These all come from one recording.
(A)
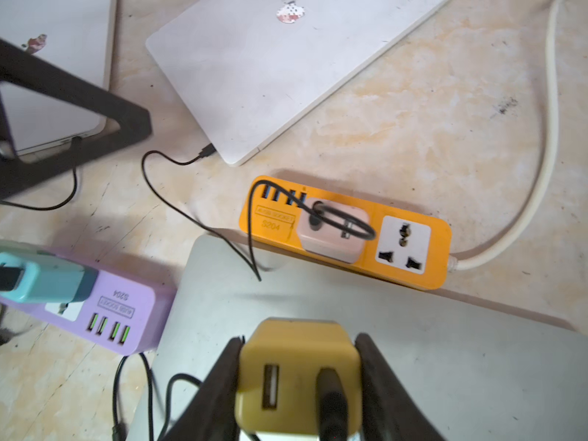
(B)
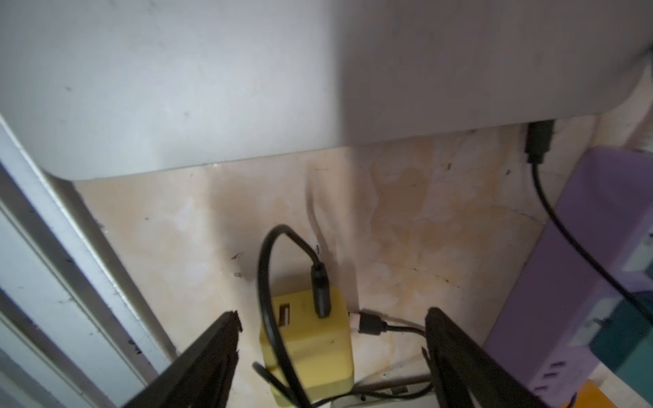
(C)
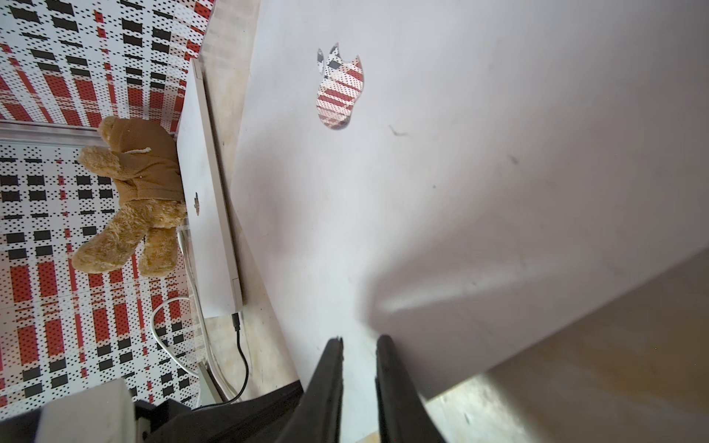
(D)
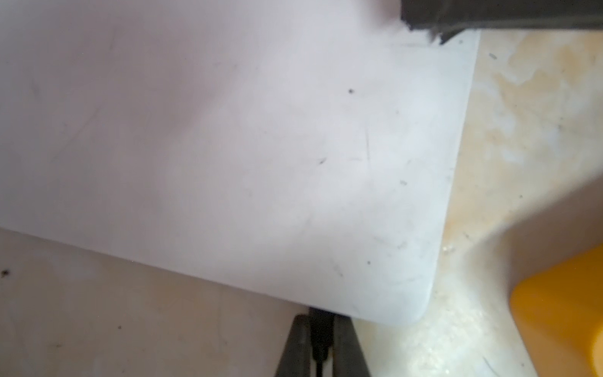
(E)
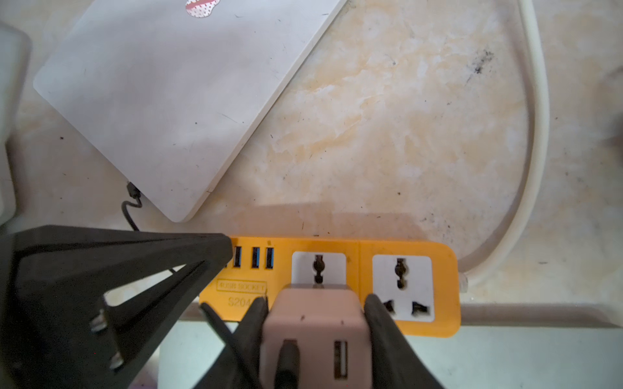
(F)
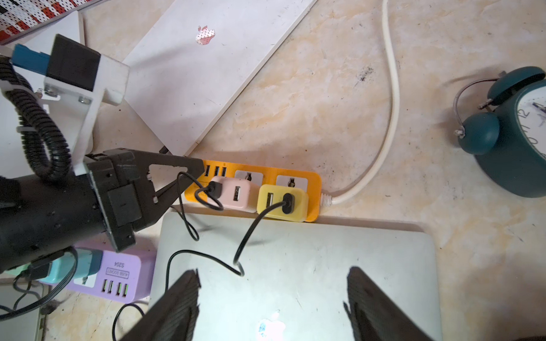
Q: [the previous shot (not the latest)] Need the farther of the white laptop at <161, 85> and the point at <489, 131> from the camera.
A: white laptop at <161, 85>
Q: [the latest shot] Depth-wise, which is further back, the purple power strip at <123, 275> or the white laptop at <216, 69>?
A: white laptop
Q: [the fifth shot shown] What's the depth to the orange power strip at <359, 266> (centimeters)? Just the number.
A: 13.3
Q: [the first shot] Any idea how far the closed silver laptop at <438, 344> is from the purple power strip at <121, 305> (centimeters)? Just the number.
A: 24.2
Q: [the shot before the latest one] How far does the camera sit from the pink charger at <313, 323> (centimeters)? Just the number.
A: 7.9
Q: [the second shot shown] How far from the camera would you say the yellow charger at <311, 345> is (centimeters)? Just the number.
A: 9.7
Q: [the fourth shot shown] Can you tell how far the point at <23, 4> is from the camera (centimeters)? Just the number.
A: 9.8
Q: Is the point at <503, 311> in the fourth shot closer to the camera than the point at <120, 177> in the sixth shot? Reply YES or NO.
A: YES
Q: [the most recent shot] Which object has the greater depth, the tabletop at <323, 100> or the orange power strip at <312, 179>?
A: tabletop
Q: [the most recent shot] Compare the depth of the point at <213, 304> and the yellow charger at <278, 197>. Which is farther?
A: point at <213, 304>
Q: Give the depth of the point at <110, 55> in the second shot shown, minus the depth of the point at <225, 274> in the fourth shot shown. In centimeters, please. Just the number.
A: -3.2
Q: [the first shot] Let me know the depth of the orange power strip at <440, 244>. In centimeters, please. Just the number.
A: 17.5
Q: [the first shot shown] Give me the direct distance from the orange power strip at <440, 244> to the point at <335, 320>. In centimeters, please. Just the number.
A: 9.1
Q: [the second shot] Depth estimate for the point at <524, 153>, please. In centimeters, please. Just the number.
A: 10.7
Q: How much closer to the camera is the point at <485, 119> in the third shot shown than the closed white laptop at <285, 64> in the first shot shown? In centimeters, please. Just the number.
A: 19.6
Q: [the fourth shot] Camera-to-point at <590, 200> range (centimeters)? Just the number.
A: 8.8
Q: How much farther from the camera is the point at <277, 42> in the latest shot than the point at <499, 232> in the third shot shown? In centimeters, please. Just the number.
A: 22.1
